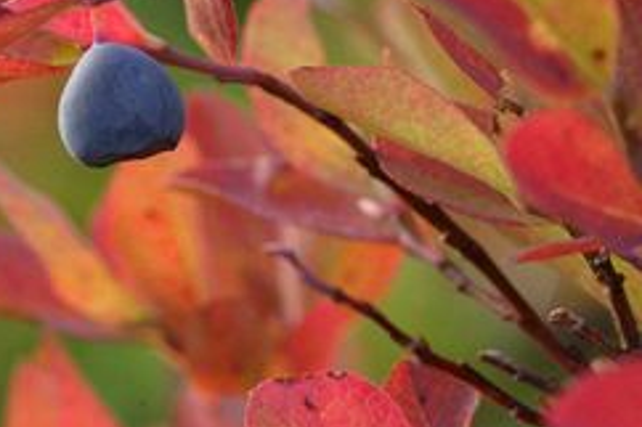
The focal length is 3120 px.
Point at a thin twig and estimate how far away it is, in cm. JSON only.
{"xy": [404, 194], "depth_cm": 22.2}
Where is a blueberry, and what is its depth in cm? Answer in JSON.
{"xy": [120, 107], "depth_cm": 21.1}
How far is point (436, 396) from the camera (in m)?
0.22
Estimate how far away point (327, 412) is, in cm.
20.4
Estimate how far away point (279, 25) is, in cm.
26.7
